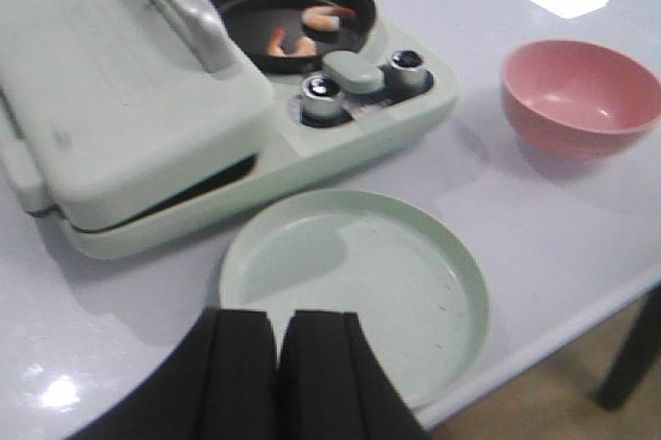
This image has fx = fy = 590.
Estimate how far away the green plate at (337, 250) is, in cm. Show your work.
Real size ≈ 18.6 cm
Opposite edges: (248, 223), (483, 342)
Size in the image = √((483 − 248)² + (342 − 223)²) = 263 px
Depth = focal length × real size ÷ size in the image = 590 × 18.6 ÷ 263 = 41.7 cm
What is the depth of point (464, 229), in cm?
47.6
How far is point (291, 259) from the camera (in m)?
0.45
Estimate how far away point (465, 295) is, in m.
0.42
